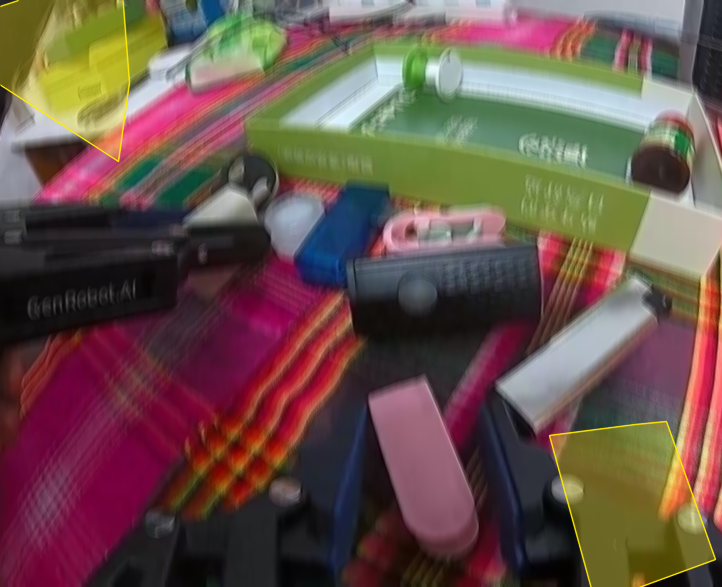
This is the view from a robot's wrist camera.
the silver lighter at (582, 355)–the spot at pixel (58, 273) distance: 5.9 inches
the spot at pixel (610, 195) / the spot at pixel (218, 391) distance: 6.4 inches
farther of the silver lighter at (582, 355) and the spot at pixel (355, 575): The silver lighter at (582, 355)
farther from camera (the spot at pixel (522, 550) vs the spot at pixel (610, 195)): The spot at pixel (610, 195)
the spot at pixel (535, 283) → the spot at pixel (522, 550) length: 3.5 inches
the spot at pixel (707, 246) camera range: 4.9 inches
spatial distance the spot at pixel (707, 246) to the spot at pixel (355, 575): 6.7 inches
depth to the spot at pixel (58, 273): 3.3 inches
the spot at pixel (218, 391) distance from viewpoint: 5.8 inches
